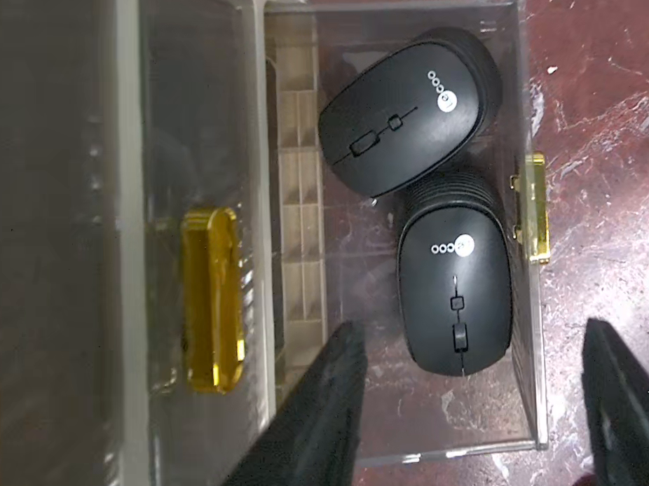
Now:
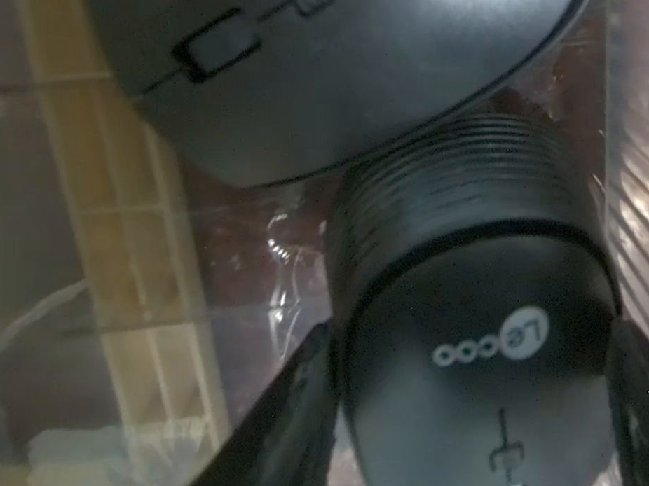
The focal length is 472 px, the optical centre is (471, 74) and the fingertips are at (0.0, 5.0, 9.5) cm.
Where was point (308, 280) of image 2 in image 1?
[373, 237]
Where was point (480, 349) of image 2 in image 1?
[447, 248]
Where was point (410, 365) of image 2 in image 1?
[422, 251]
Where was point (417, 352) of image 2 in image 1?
[425, 247]
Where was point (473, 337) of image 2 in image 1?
[445, 243]
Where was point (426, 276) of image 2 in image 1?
[428, 220]
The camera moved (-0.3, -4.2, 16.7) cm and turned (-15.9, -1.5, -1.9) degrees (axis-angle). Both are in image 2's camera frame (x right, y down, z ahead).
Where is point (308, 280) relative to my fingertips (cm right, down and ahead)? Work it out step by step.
In image 1: (373, 237)
Lens distortion: small
Corrected for the turn = (373, 237) rotated by (15.9, 1.5, 1.9) degrees = (388, 97)
Parallax in y = 97 - 280 = -183 px
Pixels from centre = 97 - 74 = 23 px
Depth = (focal length × move down - pixels from centre × move ahead) / parallax = (472 × (-4.2) - 23 × 16.7) / (-183) = (-1982.4 - 384.1) / (-183) = -2366.5 / (-183) = 12.9 cm
Right of the camera ≈ -4.5 cm
Down from the camera ≈ 5.3 cm
Offset = (right, down, depth) - fingertips = (-4.5, 5.3, 12.9) - (0.0, 5.0, 9.5) = (-4.5, 0.3, 3.4) cm
If I closed now, would that point be between the fingertips? no
